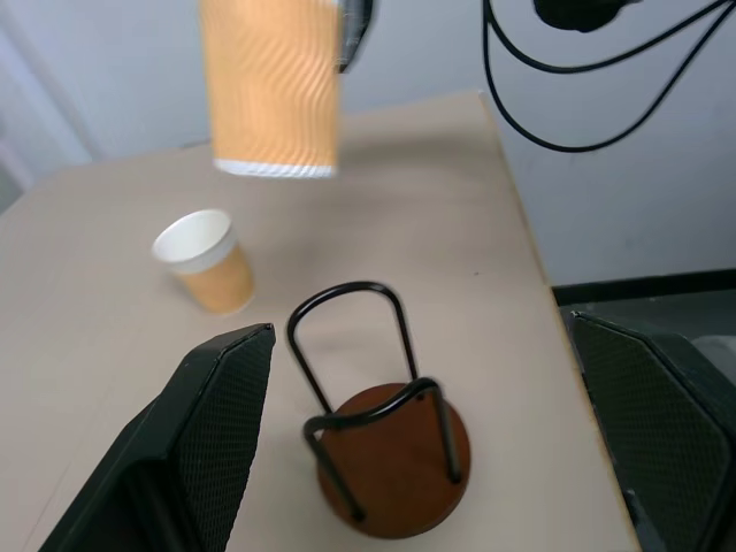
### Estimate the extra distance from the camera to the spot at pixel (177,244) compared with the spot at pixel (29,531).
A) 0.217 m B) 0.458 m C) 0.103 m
C)

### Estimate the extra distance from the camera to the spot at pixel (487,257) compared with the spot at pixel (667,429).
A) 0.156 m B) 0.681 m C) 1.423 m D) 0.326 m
D)

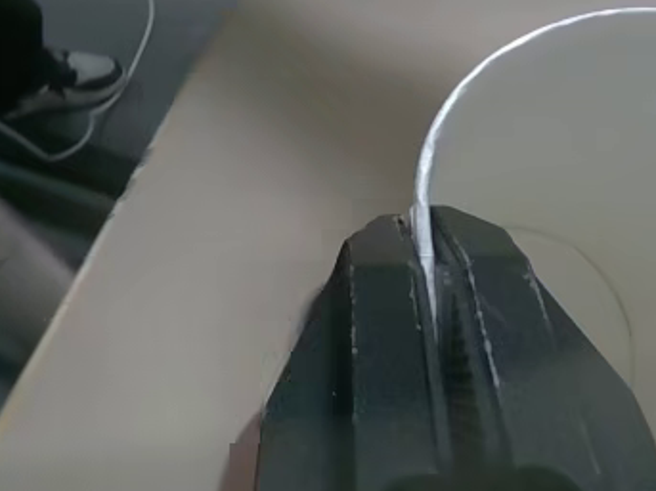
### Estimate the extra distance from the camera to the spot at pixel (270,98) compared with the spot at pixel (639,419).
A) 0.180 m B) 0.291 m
B)

